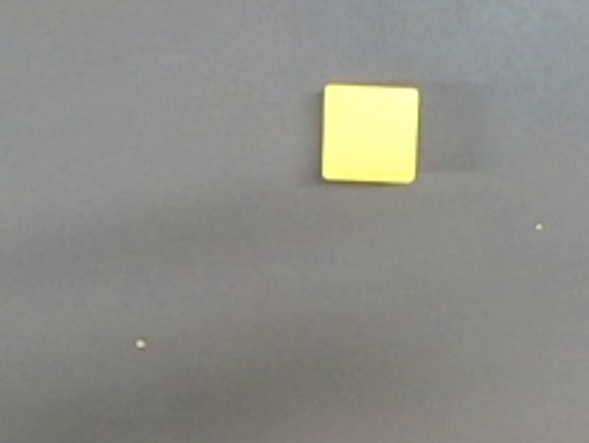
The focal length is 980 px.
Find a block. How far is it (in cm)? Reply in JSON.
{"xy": [371, 132], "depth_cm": 50.9}
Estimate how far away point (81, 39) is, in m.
0.55
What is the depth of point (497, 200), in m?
0.56
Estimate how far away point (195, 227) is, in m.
0.57
